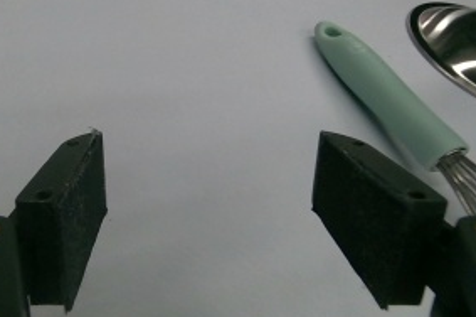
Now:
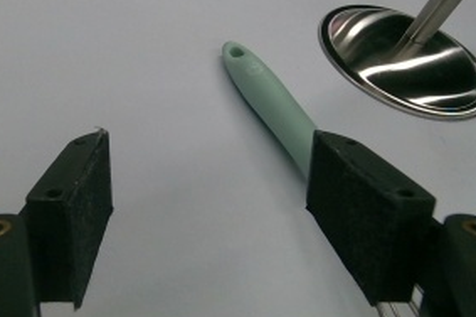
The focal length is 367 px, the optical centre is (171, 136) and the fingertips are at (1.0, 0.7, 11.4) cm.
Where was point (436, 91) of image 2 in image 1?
out of view
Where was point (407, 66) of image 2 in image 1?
out of view
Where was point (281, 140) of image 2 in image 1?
[384, 123]
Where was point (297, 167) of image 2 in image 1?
[399, 151]
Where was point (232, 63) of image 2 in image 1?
[328, 42]
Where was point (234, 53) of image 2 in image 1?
[330, 32]
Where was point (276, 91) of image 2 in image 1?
[380, 72]
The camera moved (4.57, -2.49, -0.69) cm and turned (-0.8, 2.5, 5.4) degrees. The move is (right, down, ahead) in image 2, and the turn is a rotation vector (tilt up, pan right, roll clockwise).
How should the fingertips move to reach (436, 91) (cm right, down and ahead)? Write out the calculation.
Same point in image 1: out of view, so can't triangulate
Estimated depth ≈ 28.1 cm
Right of the camera ≈ 20.5 cm
Down from the camera ≈ -3.5 cm
Offset = (right, down, depth) - fingertips = (20.5, -3.5, 28.1) - (1.0, 0.7, 11.4) = (19.5, -4.2, 16.7) cm
Between the fingers? no
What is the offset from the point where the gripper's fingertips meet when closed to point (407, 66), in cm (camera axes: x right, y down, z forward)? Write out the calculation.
Same point in image 1: out of view, so can't triangulate
Estimated depth ≈ 29.3 cm
Right of the camera ≈ 19.1 cm
Down from the camera ≈ -5.7 cm
Offset = (right, down, depth) - fingertips = (19.1, -5.7, 29.3) - (1.0, 0.7, 11.4) = (18.1, -6.4, 17.9) cm
Between the fingers? no
